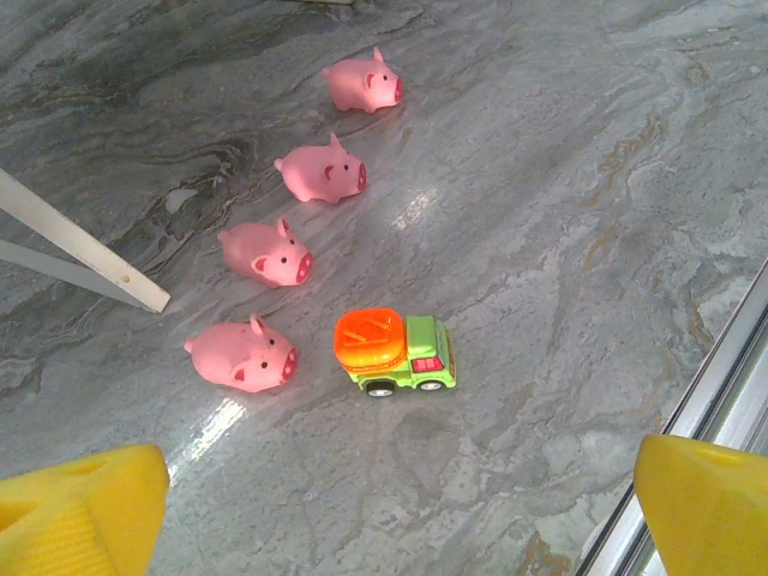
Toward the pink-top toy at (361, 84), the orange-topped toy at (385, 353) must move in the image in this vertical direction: up.
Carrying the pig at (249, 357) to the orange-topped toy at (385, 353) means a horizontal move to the right in the frame.
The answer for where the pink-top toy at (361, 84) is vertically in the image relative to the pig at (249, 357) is up.
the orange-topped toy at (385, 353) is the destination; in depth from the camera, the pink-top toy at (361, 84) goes closer
